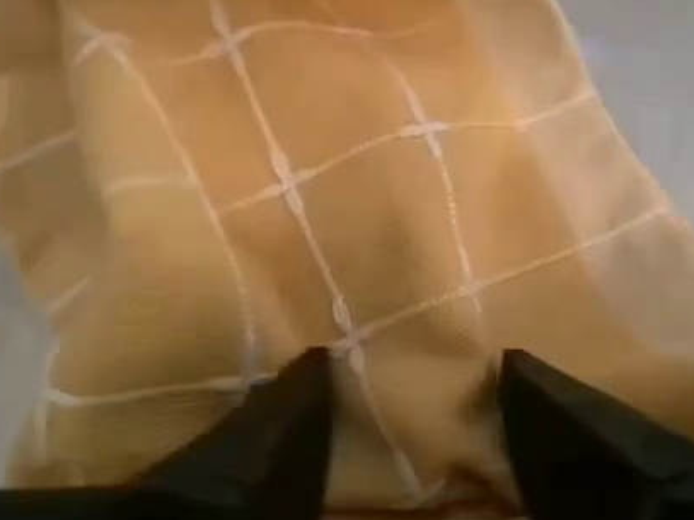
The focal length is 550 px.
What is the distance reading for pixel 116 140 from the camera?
0.367ft

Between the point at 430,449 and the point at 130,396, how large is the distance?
0.054m

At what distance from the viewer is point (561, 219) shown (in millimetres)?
117

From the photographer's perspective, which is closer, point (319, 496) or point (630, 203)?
point (319, 496)

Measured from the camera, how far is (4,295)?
11.7 cm

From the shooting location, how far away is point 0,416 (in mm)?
108

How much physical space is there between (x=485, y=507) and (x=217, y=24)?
11.3 cm

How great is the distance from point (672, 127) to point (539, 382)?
8.9cm

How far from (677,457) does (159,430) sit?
0.270ft

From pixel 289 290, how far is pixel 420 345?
2.7 centimetres

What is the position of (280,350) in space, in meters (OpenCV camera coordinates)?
(-0.012, 0.017, 0.105)

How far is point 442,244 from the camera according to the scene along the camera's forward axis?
11.0cm

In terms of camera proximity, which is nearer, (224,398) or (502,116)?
(224,398)

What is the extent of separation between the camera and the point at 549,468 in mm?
81

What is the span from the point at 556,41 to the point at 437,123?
4.2 cm

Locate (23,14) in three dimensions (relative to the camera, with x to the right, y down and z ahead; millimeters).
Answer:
(-73, -56, 130)

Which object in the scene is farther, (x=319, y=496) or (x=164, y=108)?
(x=164, y=108)

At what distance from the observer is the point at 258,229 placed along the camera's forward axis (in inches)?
4.34

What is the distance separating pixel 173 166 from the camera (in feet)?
0.366

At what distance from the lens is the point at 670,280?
113 mm

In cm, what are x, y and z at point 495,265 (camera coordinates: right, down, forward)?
(3.0, 0.1, 11.2)
